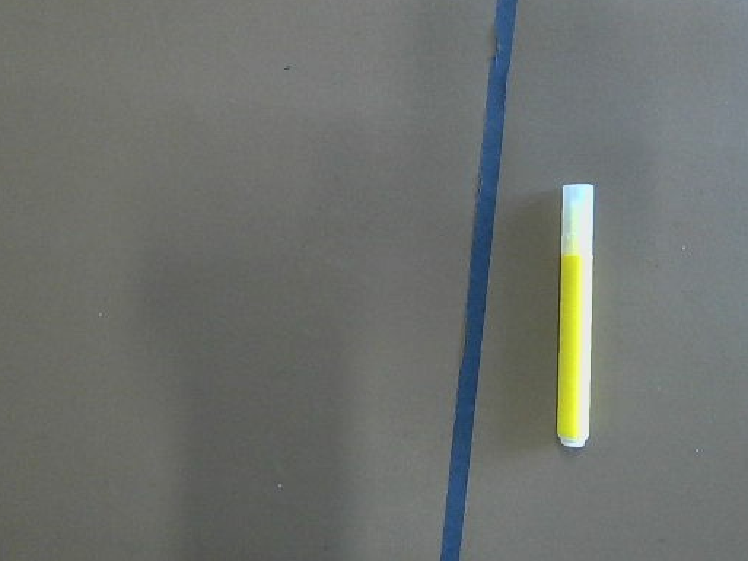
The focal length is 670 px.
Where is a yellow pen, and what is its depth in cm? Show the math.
Pixel: (573, 421)
Opposite edges: (572, 446), (578, 184)
Span in pixels = sqrt((578 - 572)^2 + (446 - 184)^2) = 262 px
Physical span: about 13.2 cm
Depth = focal length * physical span / span in pixels = 670 * 13.2 / 262 = 33.8 cm
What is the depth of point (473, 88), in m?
0.346
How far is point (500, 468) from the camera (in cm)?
35.3
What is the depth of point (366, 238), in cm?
35.1
